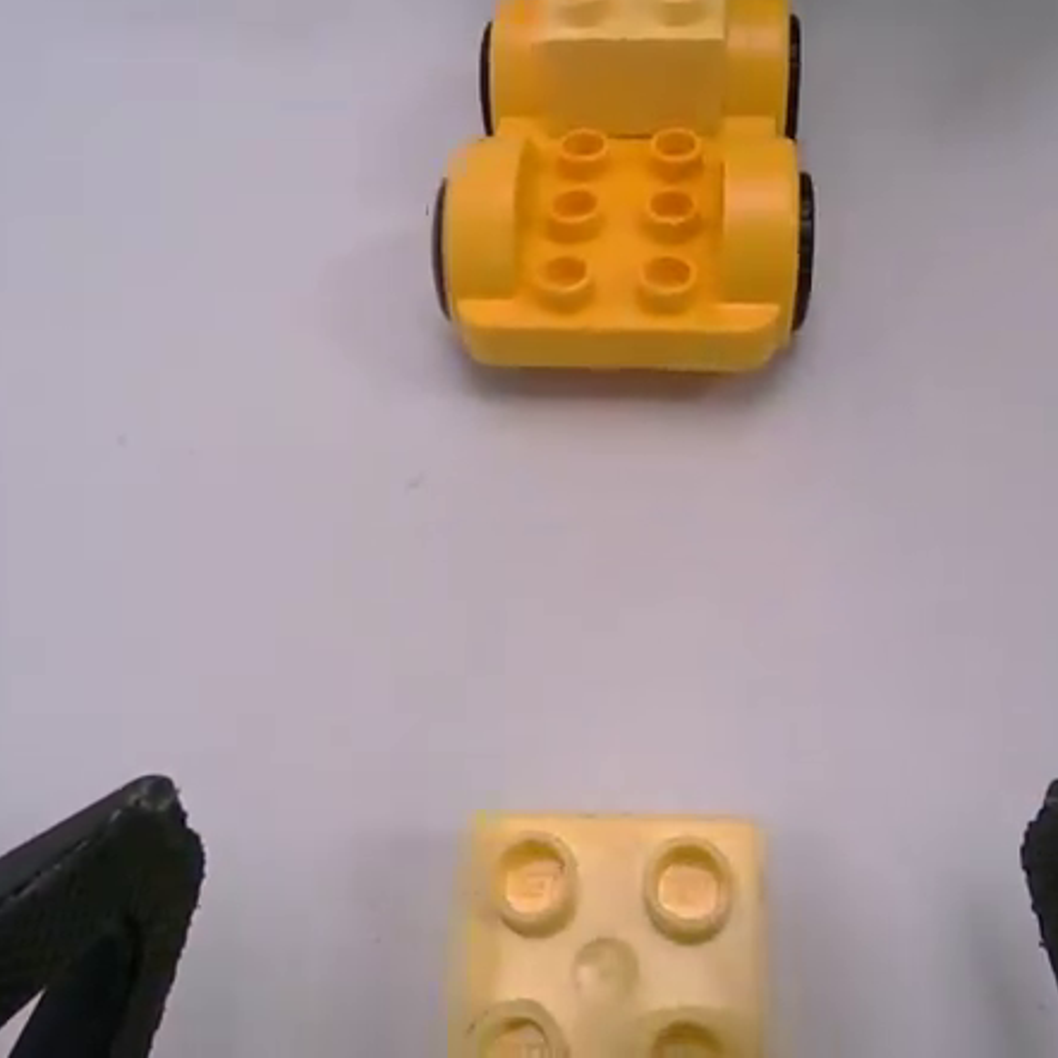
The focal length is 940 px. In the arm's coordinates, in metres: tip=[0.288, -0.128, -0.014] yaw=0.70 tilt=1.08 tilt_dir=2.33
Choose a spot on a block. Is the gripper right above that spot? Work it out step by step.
Block: pixel (618, 963)
Spot straight below the gripper: (615, 851)
Gap right in the picture ≈ 0.001 m
Gap up in the picture ≈ -0.011 m
Picture right, in the arm's axes = (cos(yaw), sin(yaw)) = (cos(0.70), sin(0.70)) = (0.765, 0.644)
Picture up, in the arm's axes = (-sin(yaw), cos(yaw)) = (-0.644, 0.765)
Move = gap right * picture right + gap up * picture up = 0.001 * (0.765, 0.644) + (-0.011) * (-0.644, 0.765) = (0.008, -0.008) m
Goal = tip + move = (0.288, -0.128) + (0.008, -0.008) = (0.296, -0.136) m
Length of the move = sqrt(0.008^2 + (-0.008)^2) = 0.011 m
Lined up (within 0.02 m)? 0.011 < 0.02, so yes
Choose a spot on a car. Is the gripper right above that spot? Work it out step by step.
Car: pixel (628, 317)
Spot straight below the gripper: (615, 851)
Gap right in the picture ≈ 0.004 m
Gap up in the picture ≈ 0.079 m
Picture right, in the arm's axes = (cos(yaw), sin(yaw)) = (cos(0.70), sin(0.70)) = (0.765, 0.644)
Picture up, in the arm's axes = (-sin(yaw), cos(yaw)) = (-0.644, 0.765)
Move = gap right * picture right + gap up * picture up = 0.004 * (0.765, 0.644) + 0.079 * (-0.644, 0.765) = (-0.048, 0.063) m
Goal = tip + move = (0.288, -0.128) + (-0.048, 0.063) = (0.240, -0.065) m
Length of the move = sqrt((-0.048)^2 + 0.063^2) = 0.079 m
Lined up (within 0.02 m)? 0.079 >= 0.02, so no
